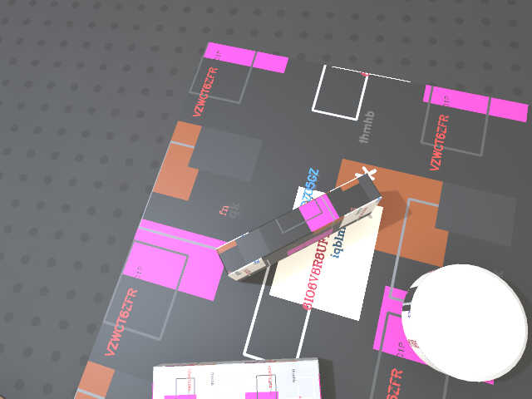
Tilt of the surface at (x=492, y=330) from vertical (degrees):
90°
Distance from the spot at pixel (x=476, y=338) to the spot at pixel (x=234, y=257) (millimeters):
188 millimeters
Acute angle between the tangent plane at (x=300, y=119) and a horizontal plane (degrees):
0°
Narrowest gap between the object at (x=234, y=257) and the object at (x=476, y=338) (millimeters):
67 millimeters
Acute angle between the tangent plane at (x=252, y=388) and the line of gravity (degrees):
90°
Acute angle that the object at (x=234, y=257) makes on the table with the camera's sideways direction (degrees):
26°
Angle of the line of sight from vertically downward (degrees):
17°
